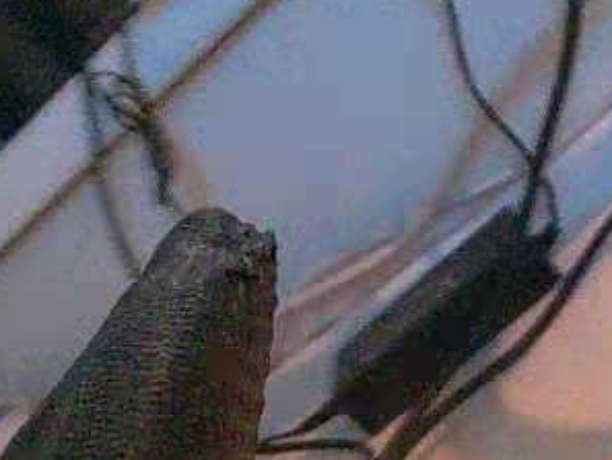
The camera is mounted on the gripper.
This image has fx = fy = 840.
depth from camera for the spot at pixel (x=244, y=27)
Use inches. Number only.
17.0
What's the camera depth reading for the spot at pixel (x=361, y=269)? Use inches. Number only.
18.5
How far from the camera would you say the spot at pixel (x=590, y=401) is? Use inches. Number only.
12.6
